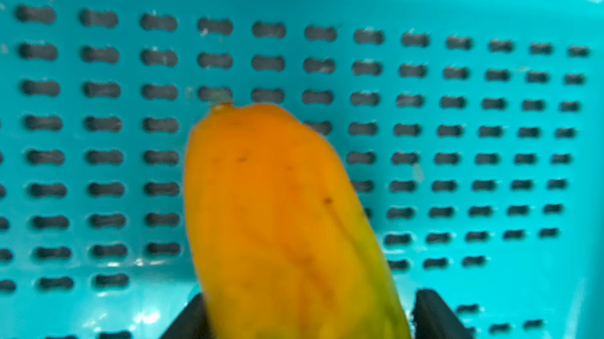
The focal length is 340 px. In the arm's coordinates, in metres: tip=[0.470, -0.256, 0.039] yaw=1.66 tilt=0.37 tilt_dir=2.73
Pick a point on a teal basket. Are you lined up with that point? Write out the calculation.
Teal basket: pixel (504, 1)
Going straight down, the gripper lands at: (296, 278)
Offset right in the image ≈ 0.066 m
Offset up in the image ≈ 0.084 m
Image right, in the arm's axes = (cos(yaw), sin(yaw)) = (cos(1.66), sin(1.66)) = (-0.089, 0.996)
Image up, in the arm's axes = (-sin(yaw), cos(yaw)) = (-0.996, -0.089)
Move = offset right × image right + offset up × image up = 0.066 × (-0.089, 0.996) + 0.084 × (-0.996, -0.089) = (-0.090, 0.058) m
Target = tip + move = (0.470, -0.256) + (-0.090, 0.058) = (0.380, -0.198) m
Distance to move = √((-0.090)² + 0.058²) = 0.107 m
Lined up (within 0.02 m)? 0.107 ≥ 0.02, so no
